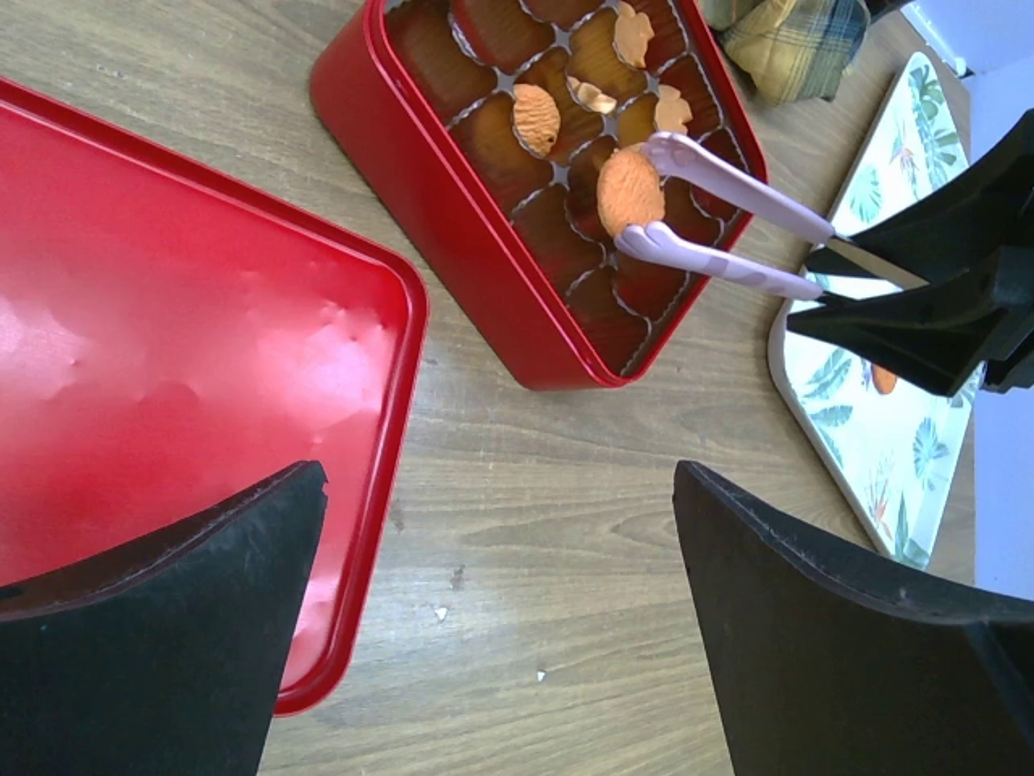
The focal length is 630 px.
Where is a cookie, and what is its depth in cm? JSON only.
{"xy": [630, 198], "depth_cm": 26.7}
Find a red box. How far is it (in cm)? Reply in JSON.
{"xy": [367, 101], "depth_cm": 23.2}
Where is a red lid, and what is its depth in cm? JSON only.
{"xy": [202, 338], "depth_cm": 22.9}
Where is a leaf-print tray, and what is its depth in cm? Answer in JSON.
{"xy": [889, 437], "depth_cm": 56.0}
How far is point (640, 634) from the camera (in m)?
0.362
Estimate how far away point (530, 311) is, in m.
0.265
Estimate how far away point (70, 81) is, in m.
0.208
